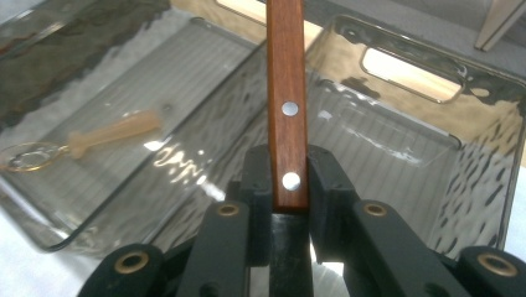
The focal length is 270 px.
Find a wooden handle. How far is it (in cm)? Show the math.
Position in the image: (143, 120)
Endpoints: (68, 148), (155, 115)
Size in the image = √((155 - 68)² + (148 - 115)²) = 93 px
Physical size ≈ 8.0 cm
Depth = focal length × physical size / size in the image = 270 × 8.0 / 93 = 23.2 cm
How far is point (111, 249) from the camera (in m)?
0.175
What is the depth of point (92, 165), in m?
0.239
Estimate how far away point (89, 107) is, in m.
0.270
